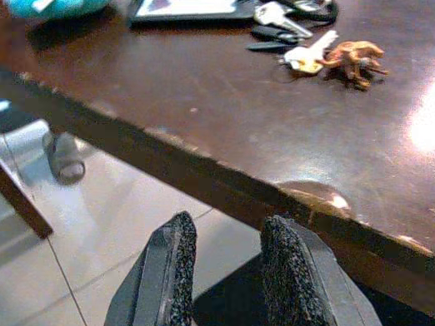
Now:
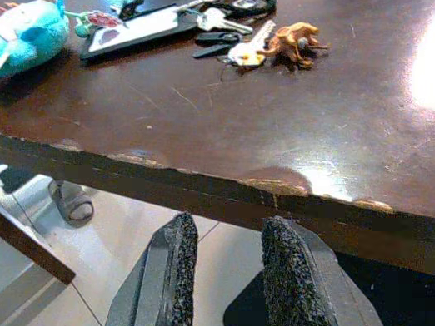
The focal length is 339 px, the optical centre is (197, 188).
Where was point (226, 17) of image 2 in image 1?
[285, 15]
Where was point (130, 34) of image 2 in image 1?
[182, 7]
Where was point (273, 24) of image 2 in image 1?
[335, 35]
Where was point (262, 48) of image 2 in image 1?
[321, 58]
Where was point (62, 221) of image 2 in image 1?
[50, 176]
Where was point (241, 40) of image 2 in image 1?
[300, 43]
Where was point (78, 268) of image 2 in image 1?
[57, 225]
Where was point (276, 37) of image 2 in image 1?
[337, 50]
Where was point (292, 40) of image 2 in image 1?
[355, 57]
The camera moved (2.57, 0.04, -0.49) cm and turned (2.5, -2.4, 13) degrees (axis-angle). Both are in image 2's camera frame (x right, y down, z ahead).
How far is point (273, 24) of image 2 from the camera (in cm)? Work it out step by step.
Match in image 1: (335, 35)
Lens distortion: small
With the camera's turn undone = (335, 35) rotated by (-2.5, 2.4, -13) degrees = (312, 22)
Disparity in x = 312 - 273 = 39 px
Pixels from centre = 312 - 197 = 115 px
Depth = (focal length × move right - pixels from centre × move ahead) / disparity = (339 × 2.57 - 115 × (-0.49)) / 39 = (871.23 - (-56.35)) / 39 = 927.58 / 39 = 23.8 cm
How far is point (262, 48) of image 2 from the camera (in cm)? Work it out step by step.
Match in image 1: (321, 58)
Lens distortion: small
With the camera's turn undone = (321, 58) rotated by (-2.5, 2.4, -13) degrees = (304, 47)
Disparity in x = 304 - 262 = 42 px
Pixels from centre = 304 - 197 = 107 px
Depth = (focal length × move right - pixels from centre × move ahead) / disparity = (339 × 2.57 - 107 × (-0.49)) / 42 = (871.23 - (-52.43)) / 42 = 923.66 / 42 = 22.0 cm
